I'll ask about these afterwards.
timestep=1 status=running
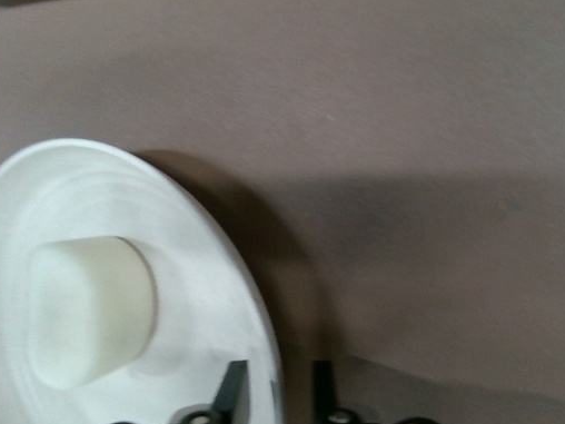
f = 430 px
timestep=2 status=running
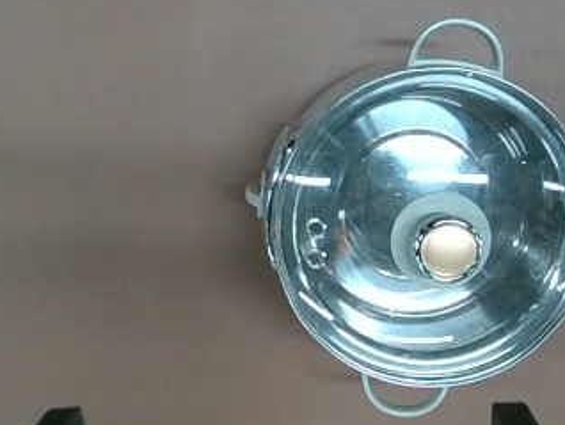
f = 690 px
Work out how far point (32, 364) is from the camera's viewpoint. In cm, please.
67.3 cm.

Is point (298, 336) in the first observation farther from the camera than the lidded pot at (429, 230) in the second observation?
No.

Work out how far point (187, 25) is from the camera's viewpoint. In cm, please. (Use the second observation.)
60.6 cm.

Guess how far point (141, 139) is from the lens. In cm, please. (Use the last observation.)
62.8 cm.

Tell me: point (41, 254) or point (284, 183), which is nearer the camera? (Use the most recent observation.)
Point (284, 183).

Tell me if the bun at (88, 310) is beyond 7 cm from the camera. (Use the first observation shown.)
Yes.

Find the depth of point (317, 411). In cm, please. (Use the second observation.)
67.2 cm.

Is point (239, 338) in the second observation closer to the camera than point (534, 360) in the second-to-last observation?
No.

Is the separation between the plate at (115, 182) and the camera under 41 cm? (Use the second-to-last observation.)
Yes.

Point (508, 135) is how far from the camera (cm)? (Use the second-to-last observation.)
12.5 cm.

